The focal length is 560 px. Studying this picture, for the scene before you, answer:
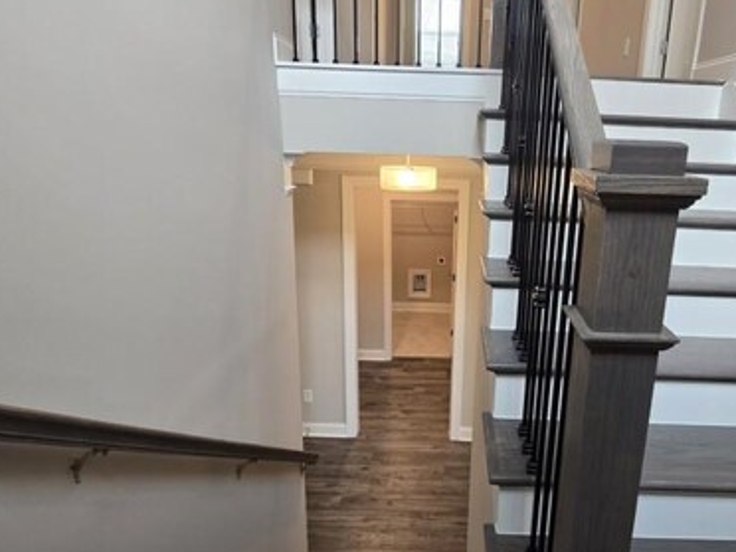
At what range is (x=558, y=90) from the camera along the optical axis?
3.33 ft

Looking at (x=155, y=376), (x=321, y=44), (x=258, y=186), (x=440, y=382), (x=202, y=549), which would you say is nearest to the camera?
(x=155, y=376)

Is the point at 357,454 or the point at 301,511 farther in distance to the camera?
the point at 357,454

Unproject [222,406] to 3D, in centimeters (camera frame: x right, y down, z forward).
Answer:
(-49, 46, 210)

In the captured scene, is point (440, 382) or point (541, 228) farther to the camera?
point (440, 382)

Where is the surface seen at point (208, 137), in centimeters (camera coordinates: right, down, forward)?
(-48, -44, 185)

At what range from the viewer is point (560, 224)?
41.5 inches

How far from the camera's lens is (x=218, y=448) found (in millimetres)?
1850

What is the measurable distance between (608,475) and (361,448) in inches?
172

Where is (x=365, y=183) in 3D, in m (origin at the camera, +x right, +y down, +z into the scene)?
(0.01, -0.74, 4.44)

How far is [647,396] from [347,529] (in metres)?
3.70

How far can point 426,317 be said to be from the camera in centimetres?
792

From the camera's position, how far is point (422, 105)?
94.9 inches

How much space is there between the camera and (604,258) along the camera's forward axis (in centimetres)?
66

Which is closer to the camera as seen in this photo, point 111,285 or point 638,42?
point 111,285

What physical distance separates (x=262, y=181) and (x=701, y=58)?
7.43ft

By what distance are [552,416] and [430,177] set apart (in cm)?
268

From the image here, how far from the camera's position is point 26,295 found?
1135 millimetres

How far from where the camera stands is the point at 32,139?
1.12 meters

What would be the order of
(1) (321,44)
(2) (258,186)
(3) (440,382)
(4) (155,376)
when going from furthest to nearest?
(3) (440,382), (1) (321,44), (2) (258,186), (4) (155,376)

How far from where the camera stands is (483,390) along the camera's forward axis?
5.46 ft

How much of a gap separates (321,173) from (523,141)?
2875 mm

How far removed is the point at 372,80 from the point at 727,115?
1.57 metres
